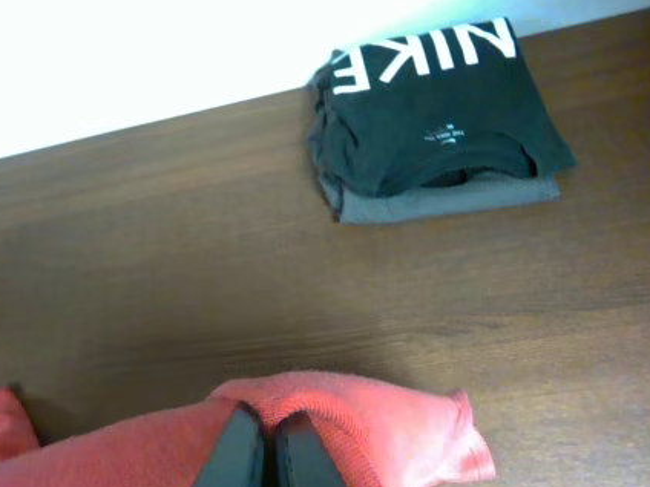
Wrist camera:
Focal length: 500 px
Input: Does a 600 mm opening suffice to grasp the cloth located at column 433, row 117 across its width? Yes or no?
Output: Yes
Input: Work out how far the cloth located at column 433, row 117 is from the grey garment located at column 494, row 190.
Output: 113 mm
